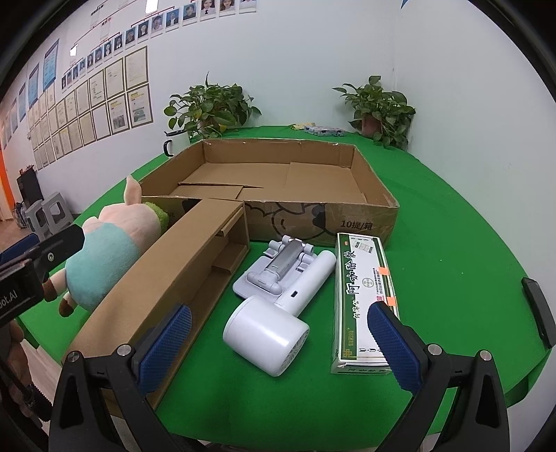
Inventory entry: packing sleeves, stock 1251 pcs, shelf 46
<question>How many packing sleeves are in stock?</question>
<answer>There are 1251 pcs of packing sleeves in stock.</answer>
<question>For this image, determine the depth of the spot at column 159, row 307. Tell me briefly.</question>
<answer>Its depth is about 14.4 cm.</answer>
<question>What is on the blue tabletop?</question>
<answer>The tabletop is actually green, and it holds boxes, a plush toy and a white device.</answer>
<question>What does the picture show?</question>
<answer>A green table holds cardboard boxes, a plush toy, a white device and a black-and-white box, with dark gripper parts at the photo's lower edges.</answer>
<question>i need the depth for the point seen at column 278, row 271
Tell me briefly.</question>
<answer>It's roughly 24.6 cm from the lens.</answer>
<question>What is the distance between the point seen at column 275, row 330 and the point seen at column 278, row 271, measured point to point? Tell me briefly.</question>
<answer>Roughly 9.5 cm in a straight line.</answer>
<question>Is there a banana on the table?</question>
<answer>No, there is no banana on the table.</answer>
